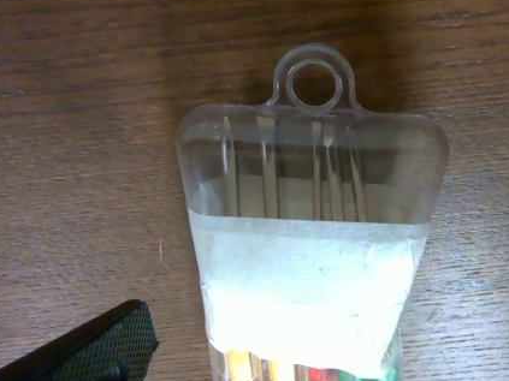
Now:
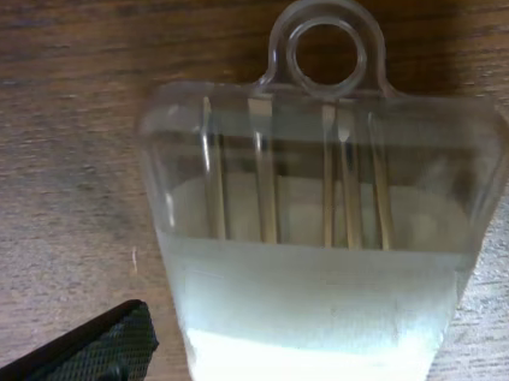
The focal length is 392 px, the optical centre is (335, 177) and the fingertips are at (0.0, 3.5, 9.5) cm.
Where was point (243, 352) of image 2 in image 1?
[252, 309]
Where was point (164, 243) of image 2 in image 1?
[195, 223]
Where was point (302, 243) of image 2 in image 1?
[298, 218]
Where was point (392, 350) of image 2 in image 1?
[366, 300]
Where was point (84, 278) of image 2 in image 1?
[118, 266]
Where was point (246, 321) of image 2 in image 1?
[256, 280]
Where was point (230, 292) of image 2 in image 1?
[244, 258]
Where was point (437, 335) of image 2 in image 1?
[400, 290]
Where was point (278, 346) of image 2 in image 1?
[280, 299]
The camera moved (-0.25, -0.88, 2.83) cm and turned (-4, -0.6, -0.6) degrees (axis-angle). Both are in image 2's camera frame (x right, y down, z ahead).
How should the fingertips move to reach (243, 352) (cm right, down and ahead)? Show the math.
Same point in image 1: (252, 309)
Lens distortion: small
Without the rotation = (252, 309) rotated by (4, 0.6, 0.6) degrees = (257, 278)
Disparity in y = 278 − 352 = -74 px
Pixels from centre = 278 − 177 = 101 px
Depth = (focal length × move down − pixels from centre × move ahead) / disparity = (392 × (-0.88) − 101 × 2.83) / (-74) = (-344.96 − 285.83) / (-74) = -630.79 / (-74) = 8.5 cm
Right of the camera = (x − centre x) × depth / focal length = (243 − 335) × 8.5 / 392 = -2.0 cm
Down from the camera = (y − centre y) × depth / focal length = (352 − 177) × 8.5 / 392 = 3.8 cm
From the fingertips = (right, down, depth) − fingertips = (-2.0, 3.8, 8.5) − (0.0, 3.5, 9.5) = (-2.0, 0.3, -1.0) cm
Between the fingers? yes
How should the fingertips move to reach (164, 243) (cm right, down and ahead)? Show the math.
Same point in image 1: (195, 223)
Lens distortion: small
Without the rotation = (195, 223) rotated by (4, 0.6, 0.6) degrees = (200, 194)
Disparity in y = 194 − 243 = -49 px
Pixels from centre = 194 − 177 = 17 px
Depth = (focal length × move down − pixels from centre × move ahead) / disparity = (392 × (-0.88) − 17 × 2.83) / (-49) = (-344.96 − 48.11) / (-49) = -393.07 / (-49) = 8.0 cm
Right of the camera = (x − centre x) × depth / focal length = (164 − 335) × 8.0 / 392 = -3.5 cm
Down from the camera = (y − centre y) × depth / focal length = (243 − 177) × 8.0 / 392 = 1.3 cm
From the fingertips = (right, down, depth) − fingertips = (-3.5, 1.3, 8.0) − (0.0, 3.5, 9.5) = (-3.5, -2.2, -1.5) cm
Between the fingers? no
